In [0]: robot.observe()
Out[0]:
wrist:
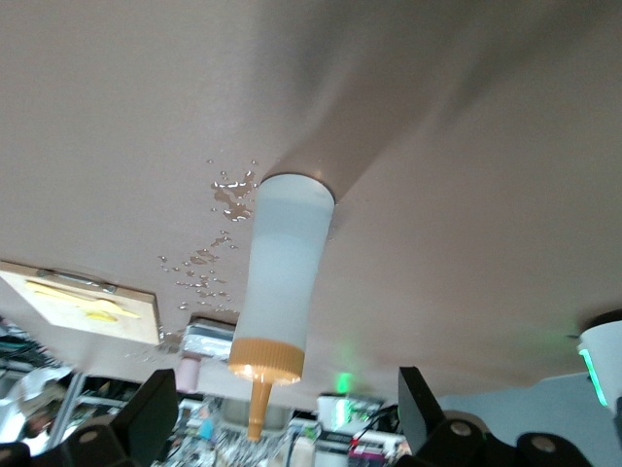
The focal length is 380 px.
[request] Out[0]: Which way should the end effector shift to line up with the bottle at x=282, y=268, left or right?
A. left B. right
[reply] A. left
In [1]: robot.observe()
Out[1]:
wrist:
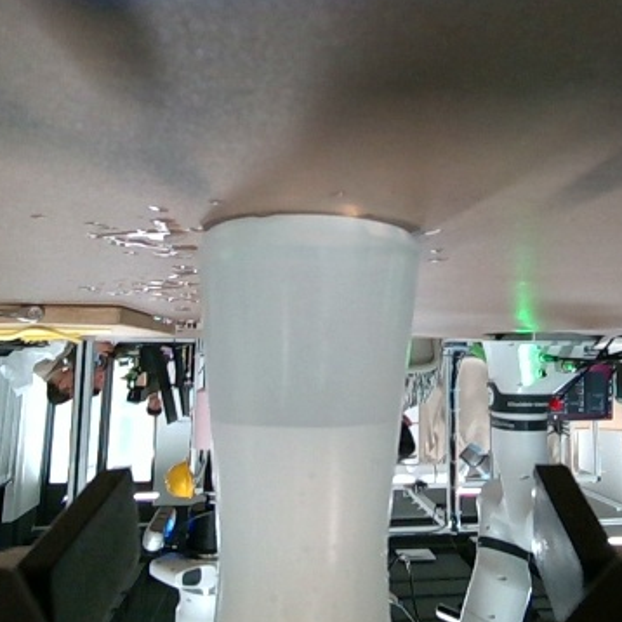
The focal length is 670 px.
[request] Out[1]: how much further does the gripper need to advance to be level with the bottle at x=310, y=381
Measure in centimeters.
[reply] 2.5 cm
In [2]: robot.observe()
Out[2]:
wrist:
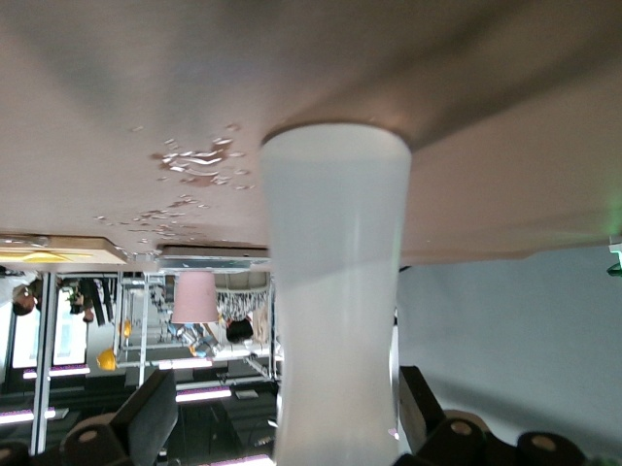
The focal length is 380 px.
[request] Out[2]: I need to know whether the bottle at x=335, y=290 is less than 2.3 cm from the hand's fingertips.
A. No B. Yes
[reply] A. No
